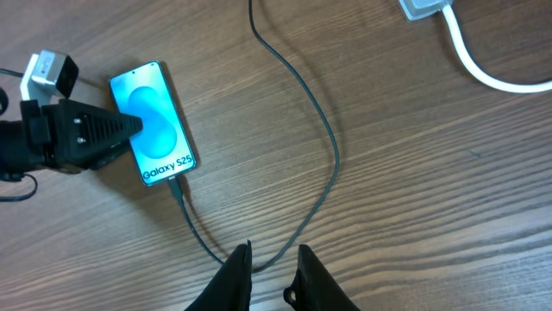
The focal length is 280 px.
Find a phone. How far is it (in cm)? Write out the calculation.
Pixel: (161, 149)
Endpoints: (132, 69), (171, 175)
Size in the image = √((171 − 132)² + (175 − 69)²) = 113 px
Actual size ≈ 14.7 cm
Distance from the camera = focal length × actual size ÷ size in the image = 280 × 14.7 ÷ 113 = 36.4 cm
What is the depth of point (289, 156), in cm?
32.0
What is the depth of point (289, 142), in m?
0.321
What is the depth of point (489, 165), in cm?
27.6
